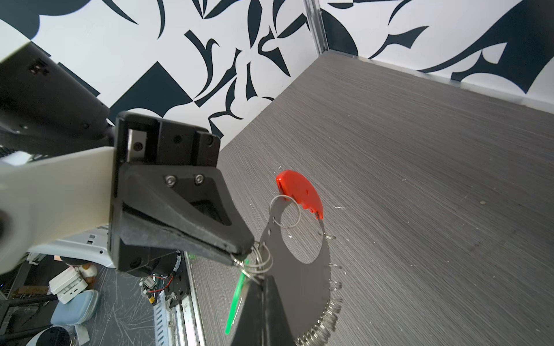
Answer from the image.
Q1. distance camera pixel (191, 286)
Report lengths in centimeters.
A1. I'd estimate 47.6 cm.

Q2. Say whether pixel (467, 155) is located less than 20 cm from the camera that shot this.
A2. No.

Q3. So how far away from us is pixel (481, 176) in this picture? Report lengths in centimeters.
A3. I'd estimate 30.7 cm.

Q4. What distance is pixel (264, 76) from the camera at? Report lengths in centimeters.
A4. 69.3 cm from the camera.

